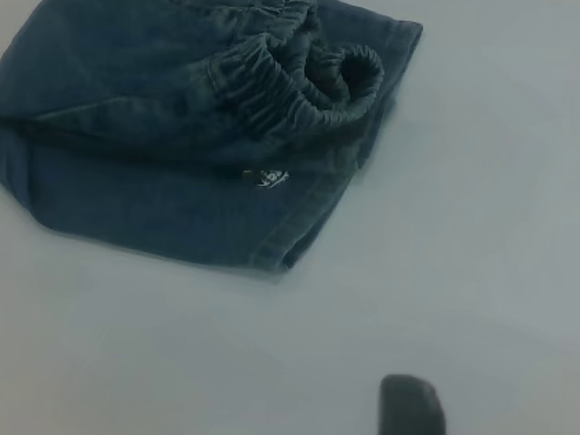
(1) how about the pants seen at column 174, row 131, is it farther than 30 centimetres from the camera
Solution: Yes
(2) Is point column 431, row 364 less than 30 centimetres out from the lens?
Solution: No
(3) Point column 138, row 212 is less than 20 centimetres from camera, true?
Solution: No
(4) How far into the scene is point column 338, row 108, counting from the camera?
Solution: 55.1 centimetres
